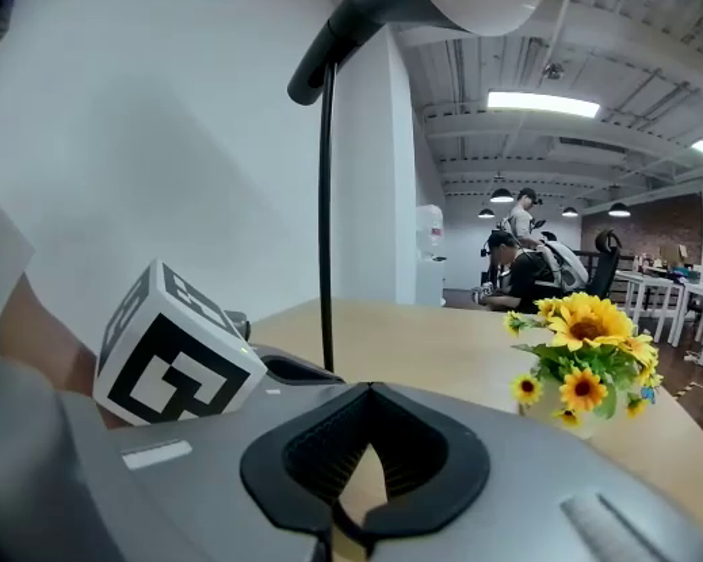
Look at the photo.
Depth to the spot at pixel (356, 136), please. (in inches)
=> 38.5 in, roughly.
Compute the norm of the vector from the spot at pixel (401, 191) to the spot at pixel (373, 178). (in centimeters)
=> Best guess: 19.0 cm.
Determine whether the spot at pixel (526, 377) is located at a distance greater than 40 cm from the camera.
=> Nope
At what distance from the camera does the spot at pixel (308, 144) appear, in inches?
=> Somewhere near 29.0 in.
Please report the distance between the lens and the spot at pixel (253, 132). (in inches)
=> The camera is 20.5 in from the spot at pixel (253, 132).
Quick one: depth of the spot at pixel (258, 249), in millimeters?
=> The depth is 595 mm.
